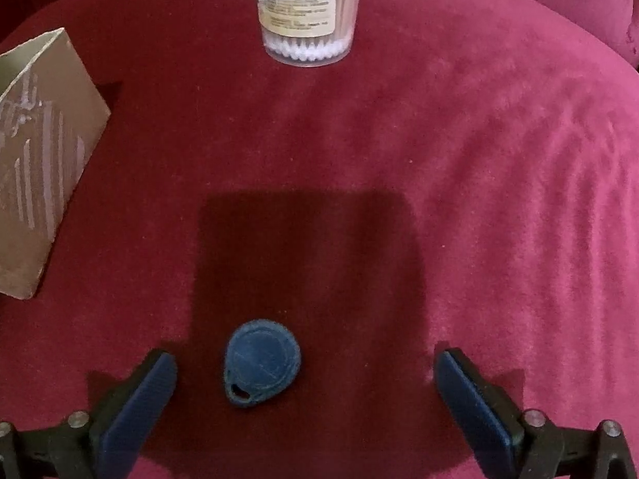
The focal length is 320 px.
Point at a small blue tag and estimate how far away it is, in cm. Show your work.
Position in the image: (261, 363)
Endpoints: (223, 363), (301, 363)
Apparent span = 301 - 223 = 78 px
Physical span ≈ 2.7 cm
Distance from the camera = focal length · physical span / apparent span = 320 · 2.7 / 78 = 11.1 cm
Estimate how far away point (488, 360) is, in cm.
11.1
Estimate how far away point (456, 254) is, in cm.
12.4
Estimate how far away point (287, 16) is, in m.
0.124
